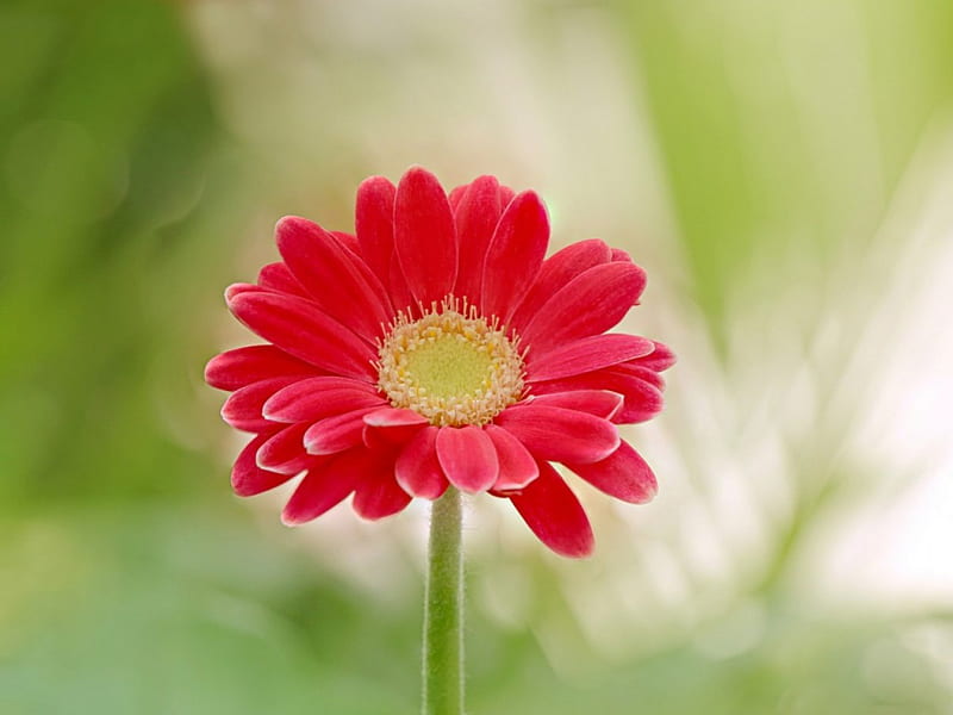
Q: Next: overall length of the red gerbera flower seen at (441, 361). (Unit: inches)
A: Around 2.9 inches
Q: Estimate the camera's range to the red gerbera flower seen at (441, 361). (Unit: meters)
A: Around 0.289 meters
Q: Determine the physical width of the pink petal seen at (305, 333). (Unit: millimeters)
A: Around 9 millimeters
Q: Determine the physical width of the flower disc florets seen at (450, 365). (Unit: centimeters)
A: Around 2.5 centimeters
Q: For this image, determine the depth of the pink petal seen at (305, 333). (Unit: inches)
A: Around 10.7 inches
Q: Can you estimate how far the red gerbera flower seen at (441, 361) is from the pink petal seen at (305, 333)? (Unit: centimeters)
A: Around 2.7 centimeters
